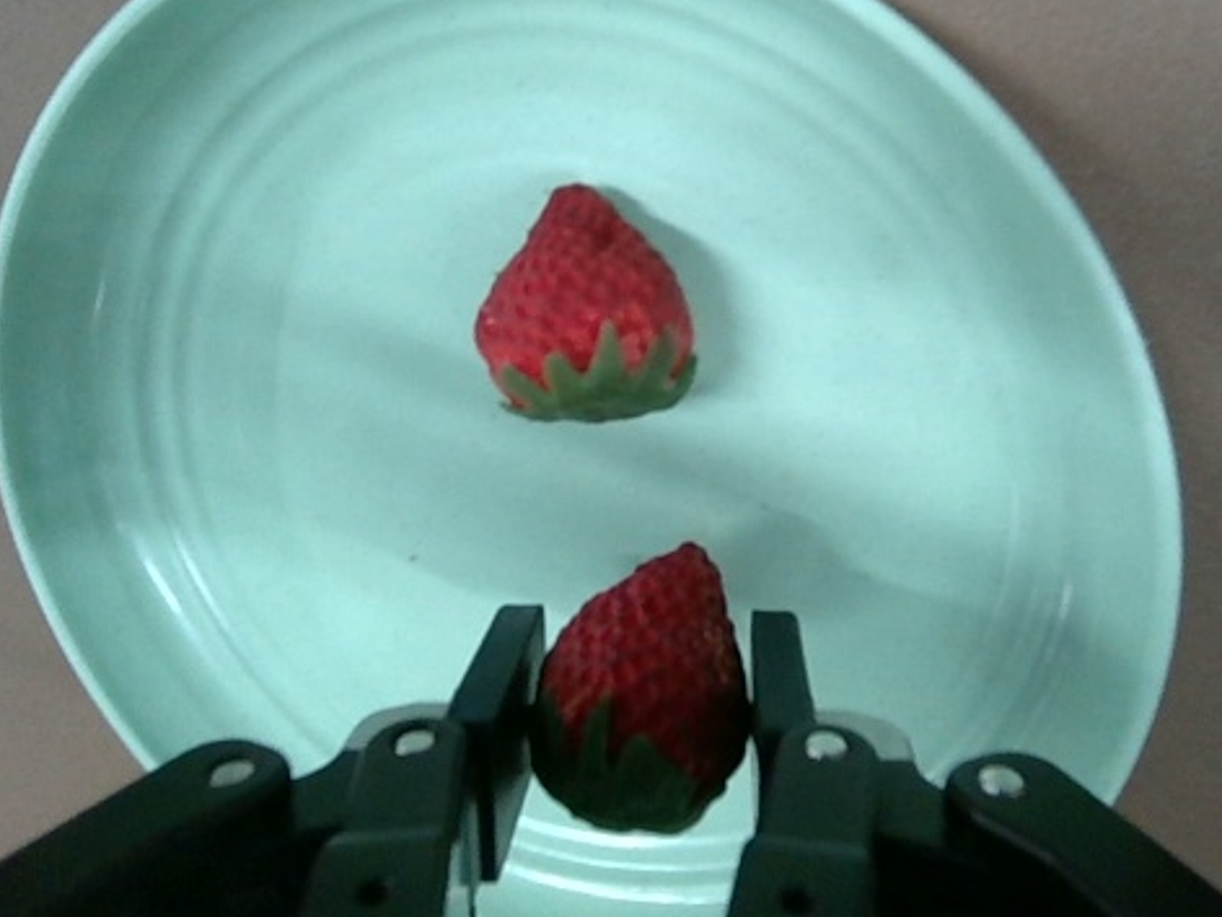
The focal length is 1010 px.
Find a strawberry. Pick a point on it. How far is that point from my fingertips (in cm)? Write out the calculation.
Where the fingertips would meet: at (644, 704), depth ≈ 16.4 cm
Strawberry: at (643, 708), depth ≈ 13.2 cm
Forward = object depth - fingertip depth = 13.2 - 16.4 = -3.2 cm
Right of the fingertips ≈ 0.2 cm
Down from the fingertips ≈ -1.2 cm
Total distance = sqrt(forward^2 + right^2 + down^2) = sqrt((-3.2)^2 + 0.2^2 + (-1.2)^2) = 3.4 cm
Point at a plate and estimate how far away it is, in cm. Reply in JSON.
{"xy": [275, 496], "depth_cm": 19.1}
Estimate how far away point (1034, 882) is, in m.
0.097
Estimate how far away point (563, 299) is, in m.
0.141
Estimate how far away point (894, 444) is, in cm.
15.7
